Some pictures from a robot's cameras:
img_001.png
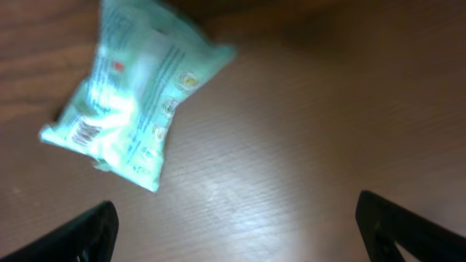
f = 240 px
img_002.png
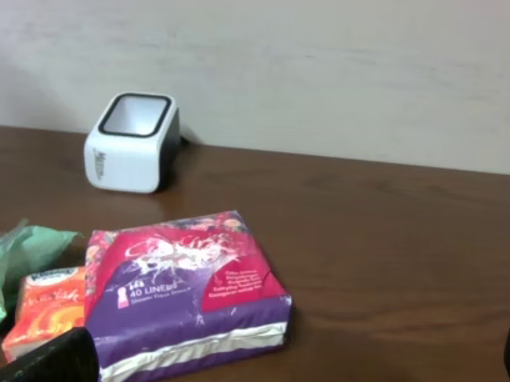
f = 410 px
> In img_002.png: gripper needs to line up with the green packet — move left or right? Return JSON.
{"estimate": "left"}
